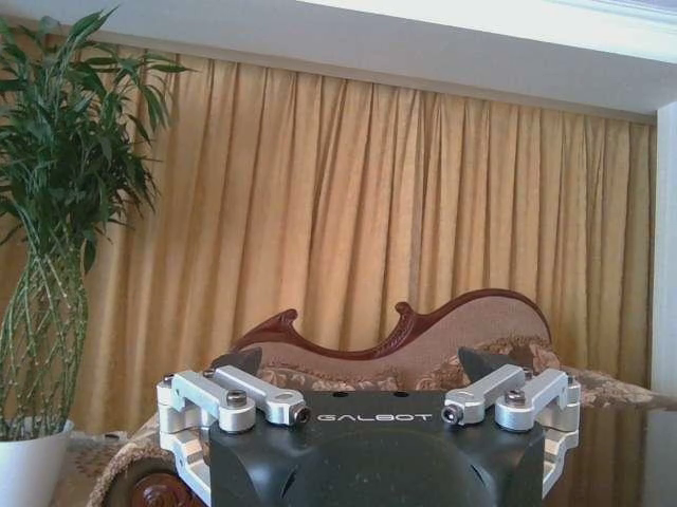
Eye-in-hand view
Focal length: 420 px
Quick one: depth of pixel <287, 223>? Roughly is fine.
2.6 m
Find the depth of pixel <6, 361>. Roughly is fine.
1.7 m
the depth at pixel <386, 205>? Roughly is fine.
2.6 m
